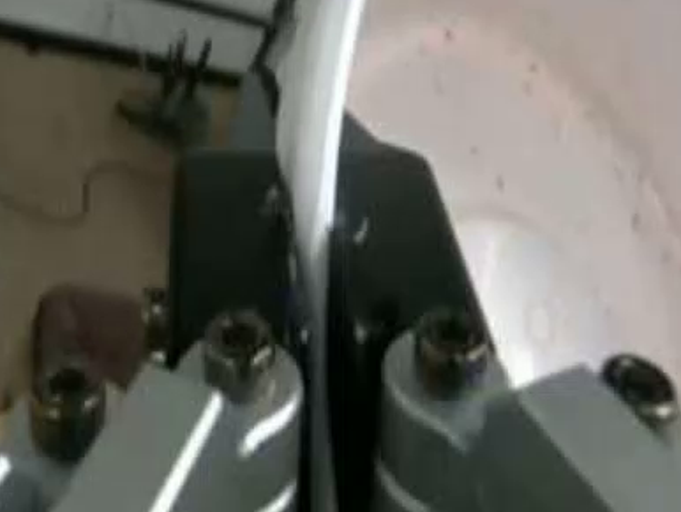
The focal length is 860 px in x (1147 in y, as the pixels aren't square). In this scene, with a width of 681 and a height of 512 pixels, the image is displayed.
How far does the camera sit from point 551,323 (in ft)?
0.761

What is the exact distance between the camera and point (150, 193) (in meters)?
2.601

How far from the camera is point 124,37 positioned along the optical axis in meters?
3.027

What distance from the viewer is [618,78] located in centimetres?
23.9

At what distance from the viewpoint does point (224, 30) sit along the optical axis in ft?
10.521

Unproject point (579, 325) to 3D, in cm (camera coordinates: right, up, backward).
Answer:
(6.1, -1.3, -23.5)

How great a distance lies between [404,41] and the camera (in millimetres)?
216

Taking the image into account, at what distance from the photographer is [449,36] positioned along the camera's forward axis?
0.222 m

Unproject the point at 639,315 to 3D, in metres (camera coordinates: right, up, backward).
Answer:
(0.078, -0.011, -0.243)

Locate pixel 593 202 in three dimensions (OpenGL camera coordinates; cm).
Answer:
(6.7, 1.2, -24.1)

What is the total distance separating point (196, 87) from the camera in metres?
3.117

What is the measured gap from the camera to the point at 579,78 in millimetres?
238
